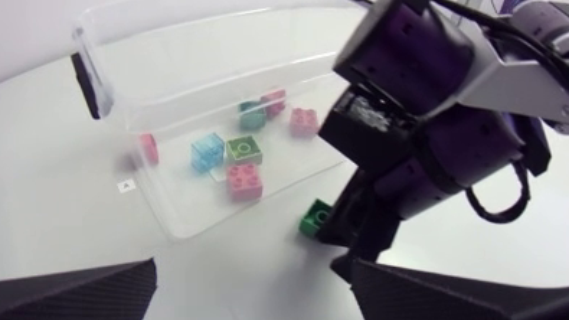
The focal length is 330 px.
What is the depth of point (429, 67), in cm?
13.6
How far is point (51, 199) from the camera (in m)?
0.316
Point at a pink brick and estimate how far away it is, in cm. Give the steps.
Location: (242, 178)
Edges: (241, 164), (247, 201)
Apparent size = √((247 − 241)² + (201 − 164)²) = 37 px
Real size ≈ 4.0 cm
Depth = focal length × real size ÷ apparent size = 330 × 4.0 ÷ 37 = 35.7 cm
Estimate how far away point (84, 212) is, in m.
0.311
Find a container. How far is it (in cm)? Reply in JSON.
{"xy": [190, 49], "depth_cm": 30.7}
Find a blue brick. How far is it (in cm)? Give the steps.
Location: (206, 150)
Edges: (191, 160), (224, 144)
Apparent size = √((224 − 191)² + (160 − 144)²) = 37 px
Real size ≈ 4.1 cm
Depth = focal length × real size ÷ apparent size = 330 × 4.1 ÷ 37 = 36.6 cm
